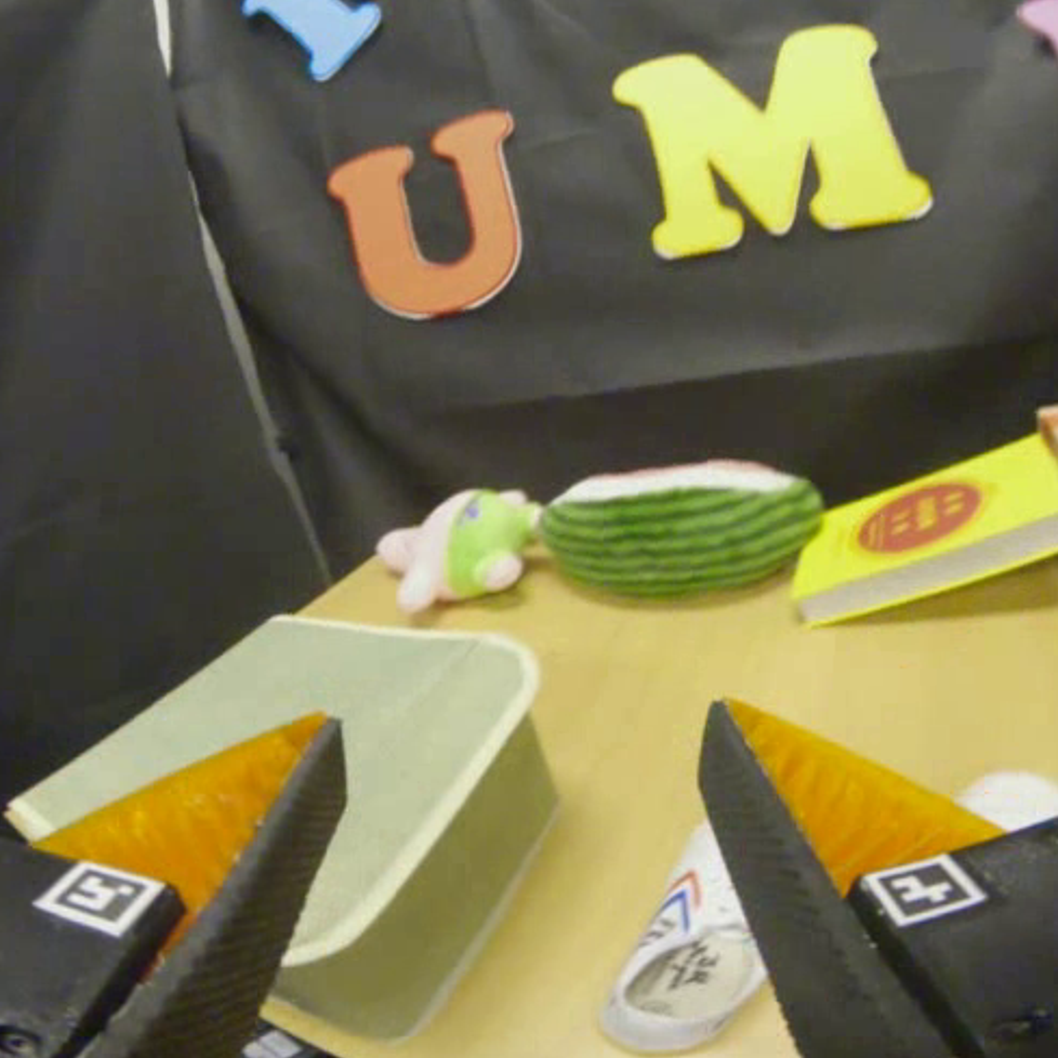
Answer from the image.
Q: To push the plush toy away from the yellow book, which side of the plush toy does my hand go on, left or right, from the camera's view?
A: Right
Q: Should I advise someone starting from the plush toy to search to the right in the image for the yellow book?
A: Yes
